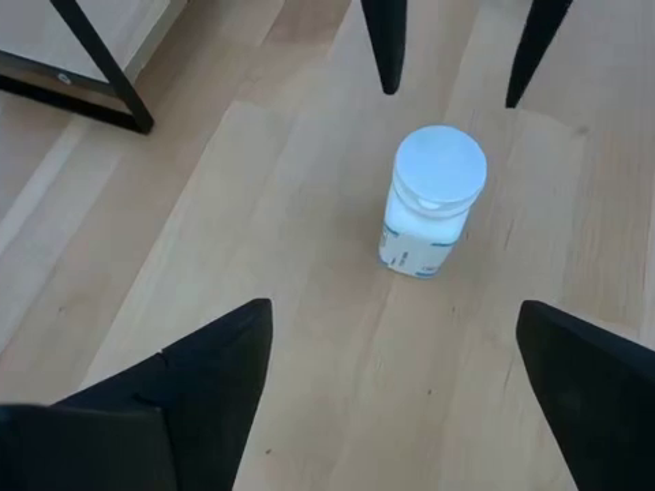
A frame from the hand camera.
<question>What is the projected distance from the fingertips to the white bottle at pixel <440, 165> along the approach direction?
[a] 1 centimeter
[b] 2 centimeters
[c] 9 centimeters
[d] 5 centimeters</question>
<answer>c</answer>
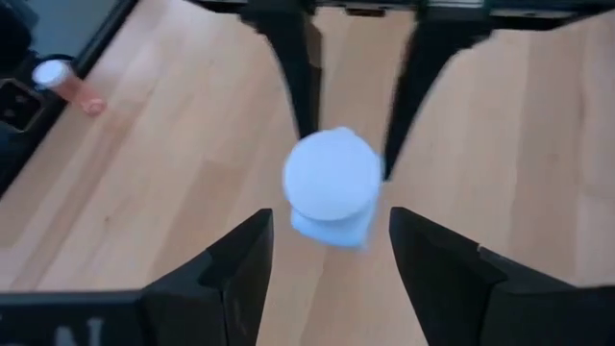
<question>What is the projected distance from the fingertips to the white cap at pixel <52, 72> along the approach direction?
[a] 13 centimeters
[b] 20 centimeters
[c] 8 centimeters</question>
<answer>b</answer>
